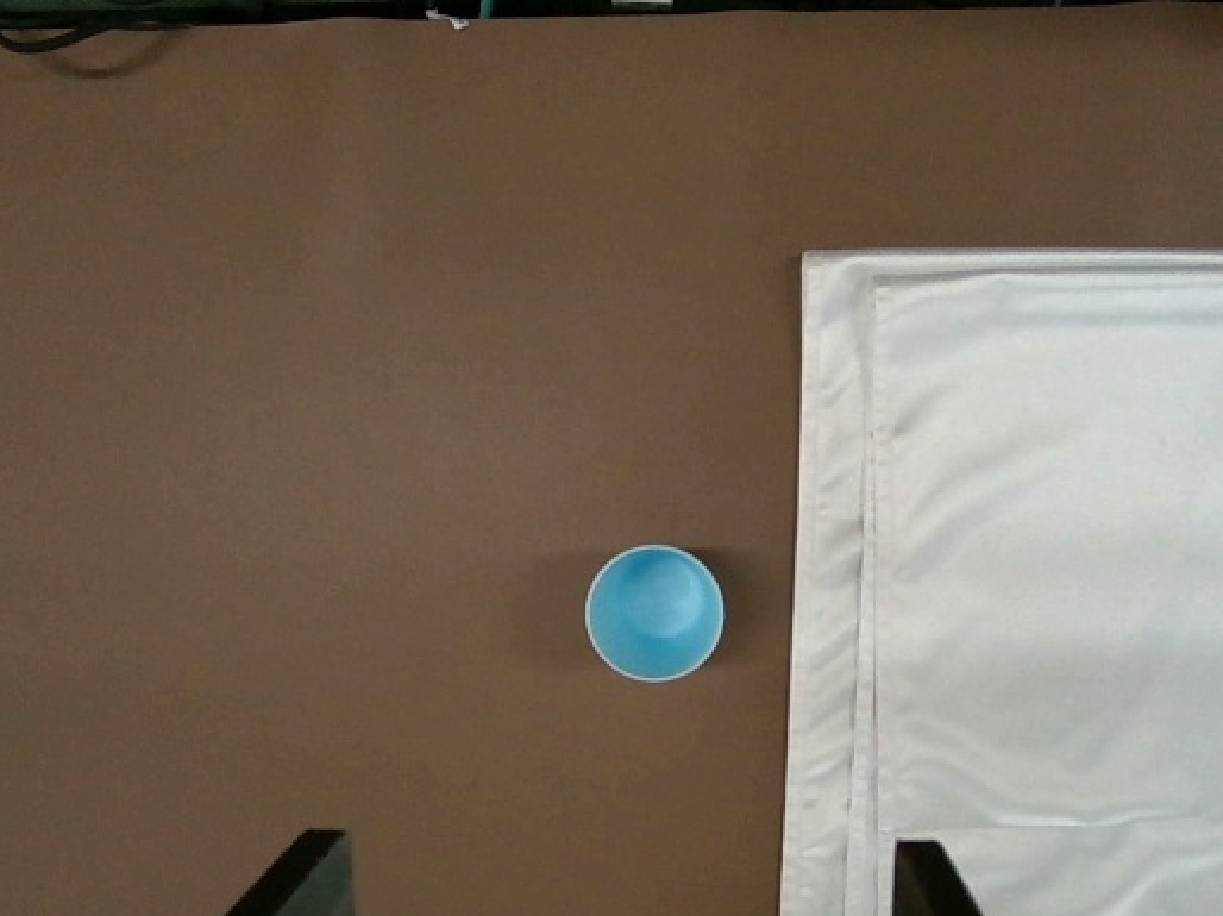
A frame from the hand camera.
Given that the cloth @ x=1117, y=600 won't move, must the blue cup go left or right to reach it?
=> right
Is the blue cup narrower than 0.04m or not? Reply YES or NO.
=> NO
